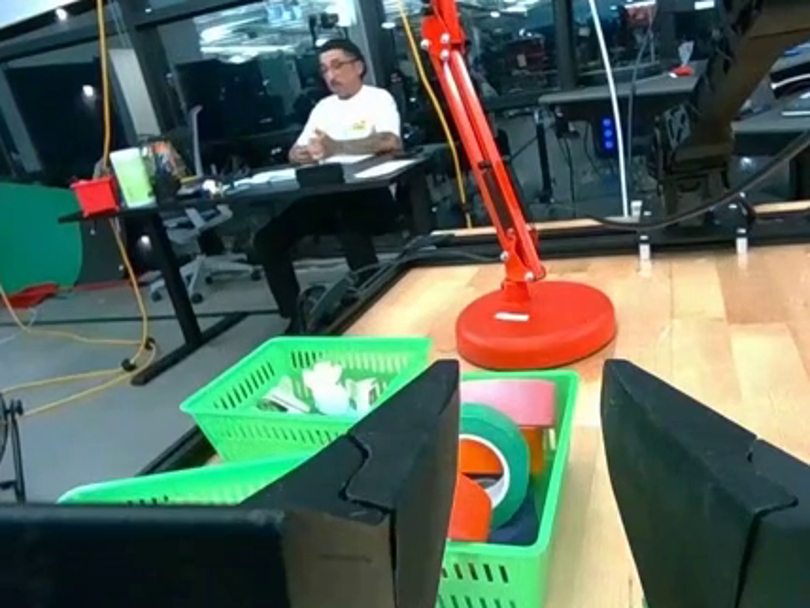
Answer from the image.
Prompt: Consider the red desk lamp seen at (x=539, y=321). Is the green basket seen at (x=250, y=433) to its right or its left in the image?
Response: left

Prompt: Should the gripper go up or down in the frame to retreat from the green basket seen at (x=250, y=433)?
Response: up

Prompt: Considering only the image's vertical axis, to reach the red desk lamp seen at (x=539, y=321), which way does the green basket seen at (x=250, y=433) need to move?
Response: up

